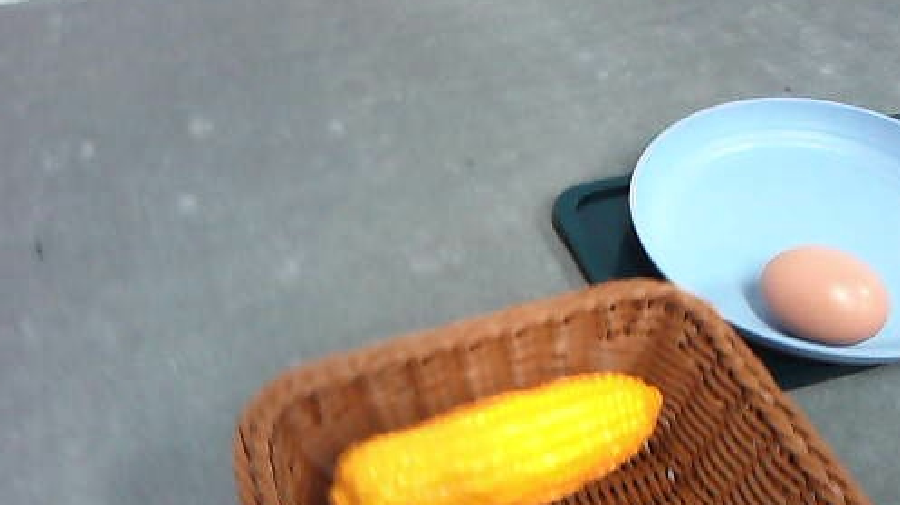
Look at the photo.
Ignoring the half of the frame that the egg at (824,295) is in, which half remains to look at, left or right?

left

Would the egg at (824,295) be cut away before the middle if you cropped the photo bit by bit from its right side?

yes

